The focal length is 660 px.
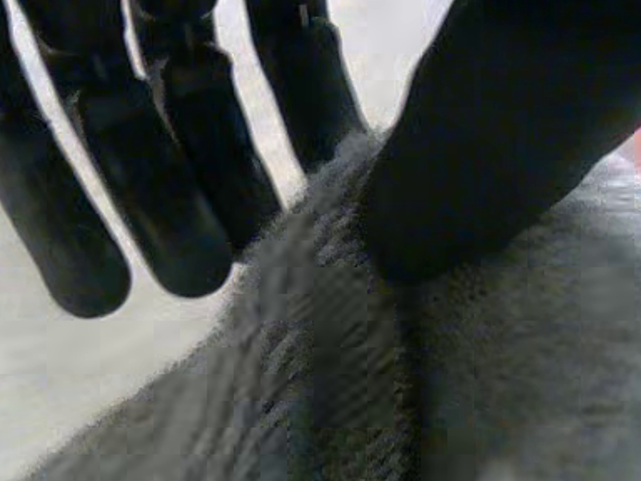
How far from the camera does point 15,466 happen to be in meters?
0.485

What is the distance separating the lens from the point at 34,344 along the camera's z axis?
52.9cm

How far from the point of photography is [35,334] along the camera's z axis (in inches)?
20.96

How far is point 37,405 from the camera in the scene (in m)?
0.513

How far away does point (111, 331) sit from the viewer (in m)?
0.574

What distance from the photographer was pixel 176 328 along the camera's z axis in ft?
2.017
